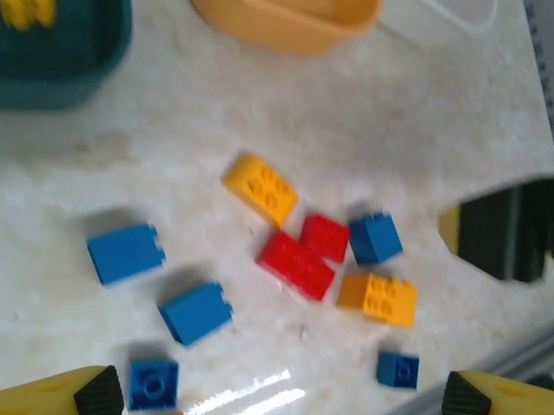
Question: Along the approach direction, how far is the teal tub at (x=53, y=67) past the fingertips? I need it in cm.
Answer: 22.8 cm

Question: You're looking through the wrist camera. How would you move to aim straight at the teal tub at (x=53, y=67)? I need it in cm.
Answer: left by 15.9 cm and up by 6.1 cm

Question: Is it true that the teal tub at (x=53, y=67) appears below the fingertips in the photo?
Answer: no

